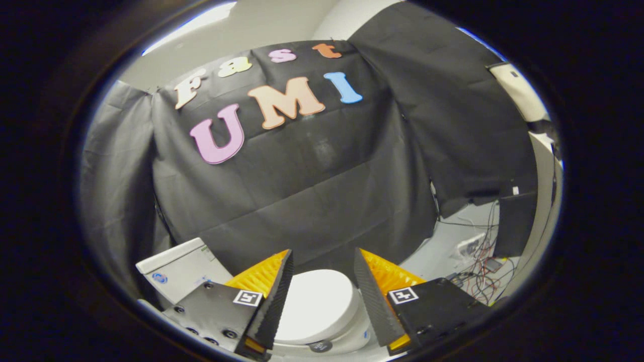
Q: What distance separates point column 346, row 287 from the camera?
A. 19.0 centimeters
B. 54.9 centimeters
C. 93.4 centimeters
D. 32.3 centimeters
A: D
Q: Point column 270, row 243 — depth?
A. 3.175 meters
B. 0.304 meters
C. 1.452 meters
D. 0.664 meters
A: D
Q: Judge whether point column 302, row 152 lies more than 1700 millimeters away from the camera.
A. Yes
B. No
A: B
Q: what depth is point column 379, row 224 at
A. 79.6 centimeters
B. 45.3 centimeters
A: A
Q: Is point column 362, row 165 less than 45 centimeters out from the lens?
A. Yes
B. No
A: B
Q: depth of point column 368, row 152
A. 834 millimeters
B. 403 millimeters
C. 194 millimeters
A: A
